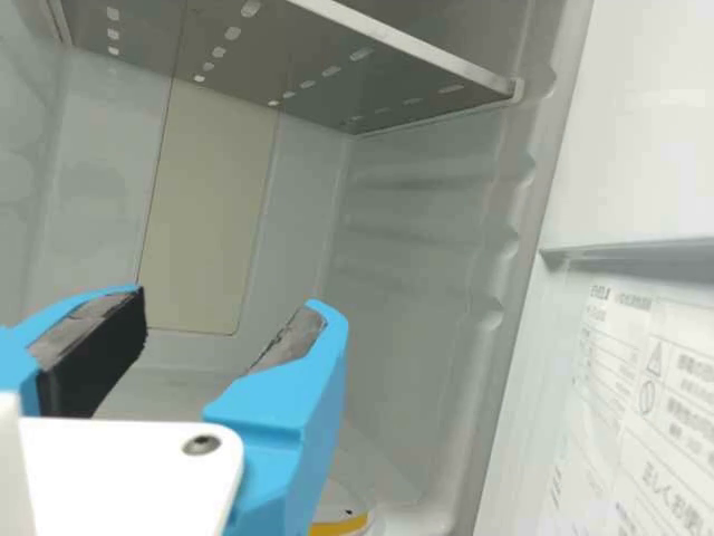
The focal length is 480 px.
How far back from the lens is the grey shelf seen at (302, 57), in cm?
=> 31.7 cm
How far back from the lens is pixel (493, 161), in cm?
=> 32.0 cm
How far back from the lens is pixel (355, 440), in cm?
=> 40.2 cm
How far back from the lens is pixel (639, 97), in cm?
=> 23.6 cm
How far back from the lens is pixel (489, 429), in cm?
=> 29.9 cm
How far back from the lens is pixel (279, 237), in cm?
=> 51.9 cm
